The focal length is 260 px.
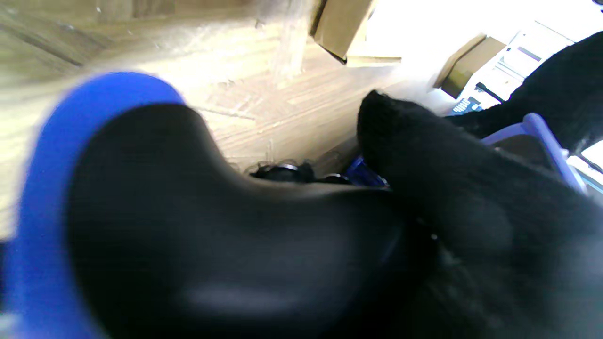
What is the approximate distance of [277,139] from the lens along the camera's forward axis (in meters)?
0.249

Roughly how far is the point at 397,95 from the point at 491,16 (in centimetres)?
24.5

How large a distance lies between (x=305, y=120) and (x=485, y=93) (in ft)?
4.283

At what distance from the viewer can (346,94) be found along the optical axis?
0.287 metres

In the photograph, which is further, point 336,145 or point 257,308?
point 336,145

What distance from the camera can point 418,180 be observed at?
0.068 metres

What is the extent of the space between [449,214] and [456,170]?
1.1 centimetres

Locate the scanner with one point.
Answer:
(188, 226)

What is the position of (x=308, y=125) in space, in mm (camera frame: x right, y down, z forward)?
(3, -44, 274)

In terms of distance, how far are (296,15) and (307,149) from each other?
17.0 centimetres

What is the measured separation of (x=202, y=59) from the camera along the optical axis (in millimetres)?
138

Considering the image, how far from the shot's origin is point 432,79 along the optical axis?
19.53 inches

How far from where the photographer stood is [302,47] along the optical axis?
185 mm

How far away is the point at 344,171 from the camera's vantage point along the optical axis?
0.483 metres

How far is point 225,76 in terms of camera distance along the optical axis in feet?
0.513

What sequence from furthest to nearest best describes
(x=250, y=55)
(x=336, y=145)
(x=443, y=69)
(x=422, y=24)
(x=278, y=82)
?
(x=443, y=69) → (x=336, y=145) → (x=422, y=24) → (x=278, y=82) → (x=250, y=55)

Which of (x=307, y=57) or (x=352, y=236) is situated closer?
(x=352, y=236)

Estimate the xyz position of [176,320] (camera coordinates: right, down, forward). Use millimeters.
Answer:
(-26, 31, 51)
